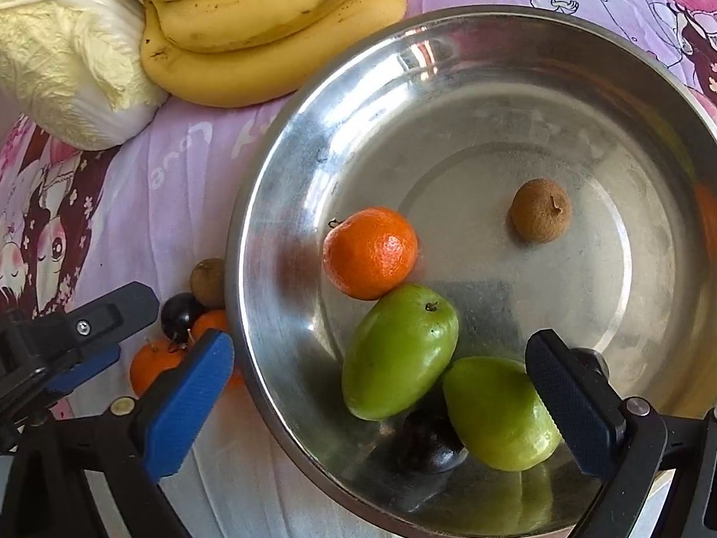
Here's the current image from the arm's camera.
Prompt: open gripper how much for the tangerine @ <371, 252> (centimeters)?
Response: 3.7cm

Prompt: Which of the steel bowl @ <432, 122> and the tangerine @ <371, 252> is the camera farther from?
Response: the steel bowl

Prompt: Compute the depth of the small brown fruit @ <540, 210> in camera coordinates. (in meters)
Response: 0.124m

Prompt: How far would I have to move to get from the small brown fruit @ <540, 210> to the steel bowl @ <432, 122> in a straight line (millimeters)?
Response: 71mm

